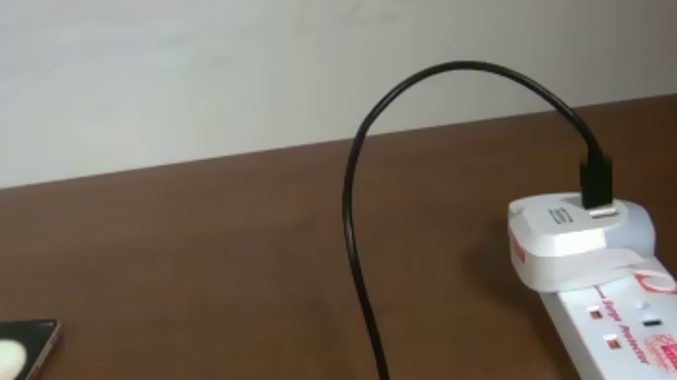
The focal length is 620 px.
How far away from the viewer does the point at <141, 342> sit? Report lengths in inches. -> 14.9
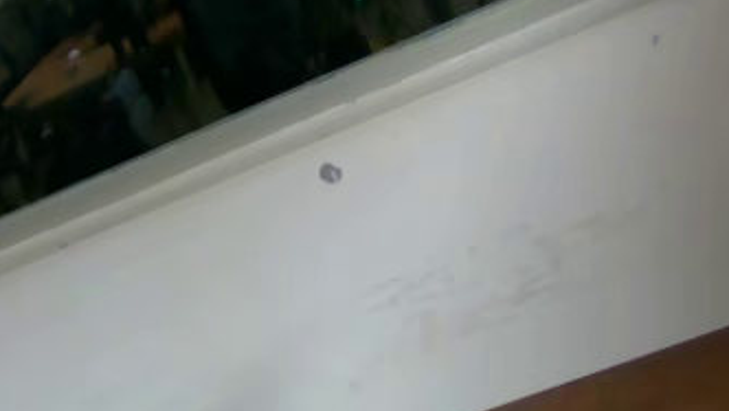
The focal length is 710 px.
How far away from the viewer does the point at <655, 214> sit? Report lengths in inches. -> 25.4
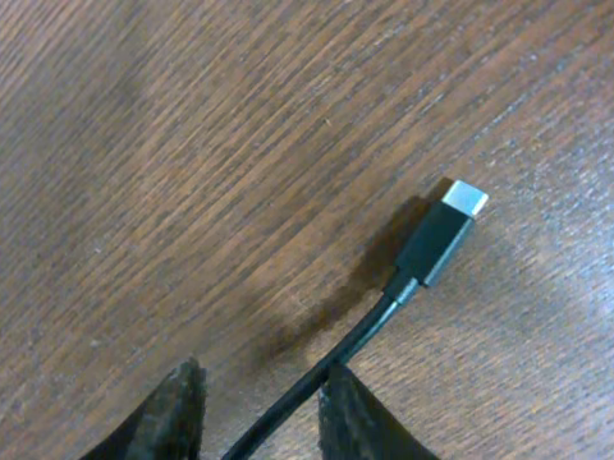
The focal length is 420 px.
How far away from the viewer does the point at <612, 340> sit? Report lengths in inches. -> 4.0
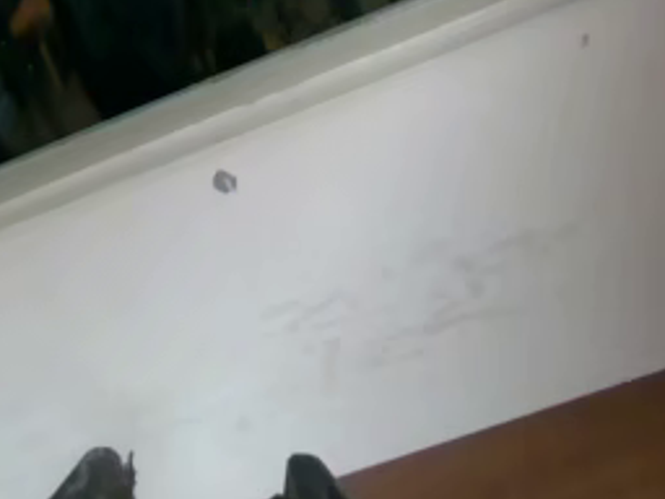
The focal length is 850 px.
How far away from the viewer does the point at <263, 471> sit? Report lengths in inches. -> 31.2
